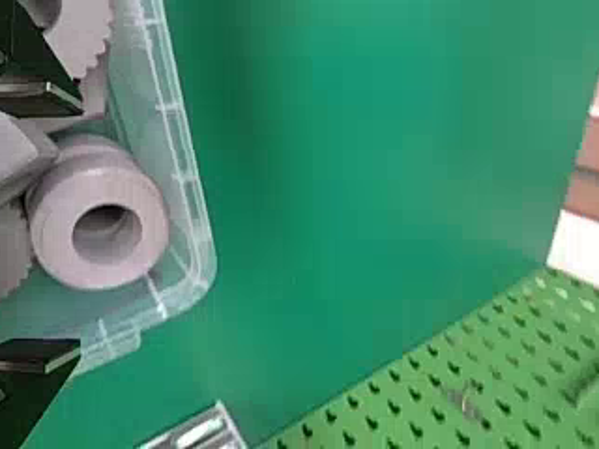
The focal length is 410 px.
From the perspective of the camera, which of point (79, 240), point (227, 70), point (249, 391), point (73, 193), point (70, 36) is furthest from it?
point (249, 391)

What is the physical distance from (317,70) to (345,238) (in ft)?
0.791

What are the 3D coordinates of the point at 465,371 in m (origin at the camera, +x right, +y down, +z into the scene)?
(0.306, 0.274, 0.778)

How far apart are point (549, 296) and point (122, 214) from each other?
927 mm

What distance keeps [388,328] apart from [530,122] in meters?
0.446

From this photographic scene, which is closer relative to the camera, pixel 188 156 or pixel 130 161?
pixel 188 156

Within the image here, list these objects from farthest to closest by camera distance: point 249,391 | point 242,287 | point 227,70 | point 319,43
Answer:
1. point 249,391
2. point 242,287
3. point 319,43
4. point 227,70

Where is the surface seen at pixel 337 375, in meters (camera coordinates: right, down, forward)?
(0.066, 0.266, 0.719)

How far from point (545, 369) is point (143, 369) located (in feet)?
2.319

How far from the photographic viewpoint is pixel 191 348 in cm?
51.4

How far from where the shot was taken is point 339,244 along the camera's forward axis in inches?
23.47

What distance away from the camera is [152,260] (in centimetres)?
31.4

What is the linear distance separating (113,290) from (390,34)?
1.426ft

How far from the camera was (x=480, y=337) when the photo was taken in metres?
0.844

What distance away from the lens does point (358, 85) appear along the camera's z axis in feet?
1.673

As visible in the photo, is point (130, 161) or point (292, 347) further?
point (292, 347)

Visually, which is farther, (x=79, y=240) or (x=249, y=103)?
(x=249, y=103)

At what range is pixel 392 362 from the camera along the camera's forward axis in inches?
31.60

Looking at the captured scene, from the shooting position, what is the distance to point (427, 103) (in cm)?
59.0

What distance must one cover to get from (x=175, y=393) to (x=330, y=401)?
32.0cm

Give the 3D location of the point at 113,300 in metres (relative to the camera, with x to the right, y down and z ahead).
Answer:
(-0.153, 0.062, 0.318)

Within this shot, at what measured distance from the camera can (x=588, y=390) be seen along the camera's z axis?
0.718 meters

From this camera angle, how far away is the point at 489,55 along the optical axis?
24.66 inches
